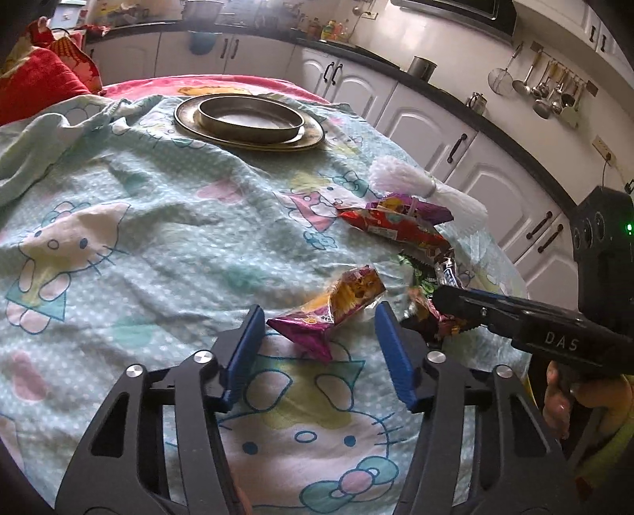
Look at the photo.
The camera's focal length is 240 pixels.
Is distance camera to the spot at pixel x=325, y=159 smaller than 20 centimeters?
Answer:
no
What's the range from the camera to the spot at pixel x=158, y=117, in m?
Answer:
0.21
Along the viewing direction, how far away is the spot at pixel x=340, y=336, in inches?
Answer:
5
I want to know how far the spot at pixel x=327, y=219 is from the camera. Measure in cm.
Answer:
20
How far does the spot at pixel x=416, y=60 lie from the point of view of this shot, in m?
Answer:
0.92
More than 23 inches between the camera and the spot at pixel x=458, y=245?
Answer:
no
